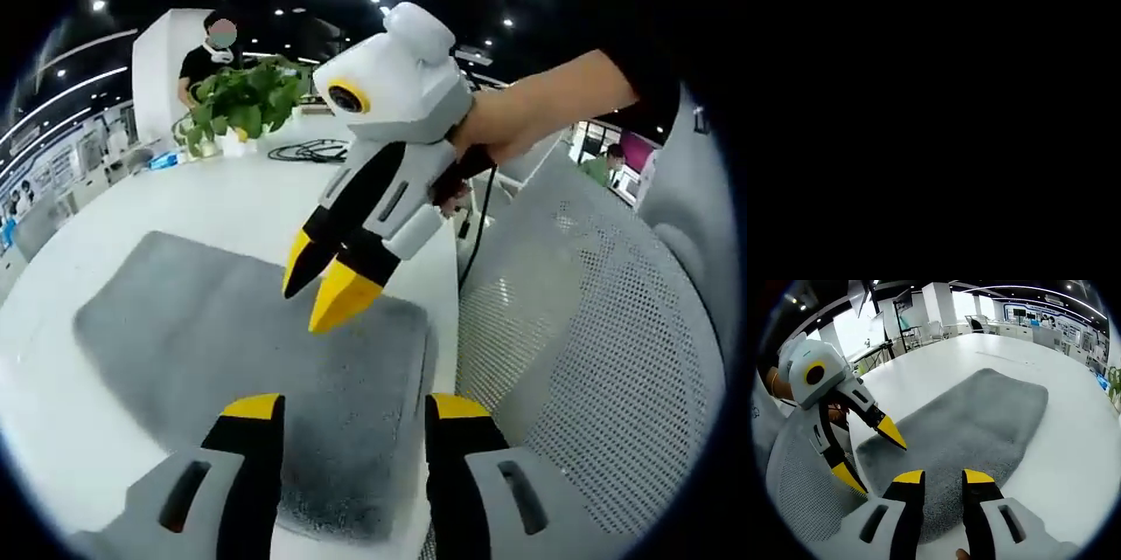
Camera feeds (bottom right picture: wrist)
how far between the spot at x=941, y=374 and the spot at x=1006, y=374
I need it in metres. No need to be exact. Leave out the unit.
0.20
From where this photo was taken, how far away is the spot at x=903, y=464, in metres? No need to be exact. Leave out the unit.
0.16
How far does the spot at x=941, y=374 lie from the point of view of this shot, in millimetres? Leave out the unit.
368
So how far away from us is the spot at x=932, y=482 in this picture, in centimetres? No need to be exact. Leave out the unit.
14
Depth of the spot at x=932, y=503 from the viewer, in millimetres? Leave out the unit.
117
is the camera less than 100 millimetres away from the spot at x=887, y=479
No
